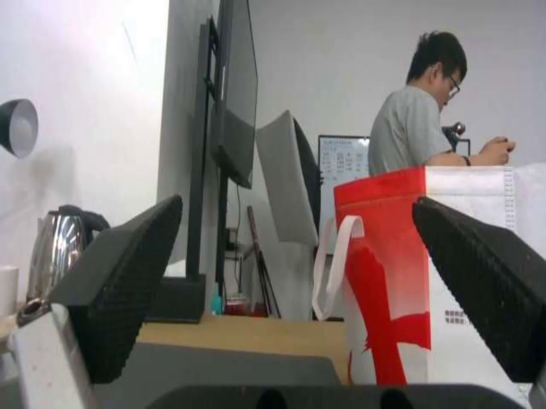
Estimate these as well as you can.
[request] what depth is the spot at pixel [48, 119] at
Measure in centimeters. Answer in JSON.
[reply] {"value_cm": 88.3}
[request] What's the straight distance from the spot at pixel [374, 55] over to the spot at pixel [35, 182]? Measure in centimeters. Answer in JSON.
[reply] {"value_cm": 332.4}
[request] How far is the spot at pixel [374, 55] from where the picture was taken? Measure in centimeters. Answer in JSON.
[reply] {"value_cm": 324.6}
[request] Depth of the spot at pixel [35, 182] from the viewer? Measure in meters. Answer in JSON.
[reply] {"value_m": 0.874}
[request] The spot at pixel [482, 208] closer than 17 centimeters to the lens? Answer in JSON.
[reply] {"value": false}
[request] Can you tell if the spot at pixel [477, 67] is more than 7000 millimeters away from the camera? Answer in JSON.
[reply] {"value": false}
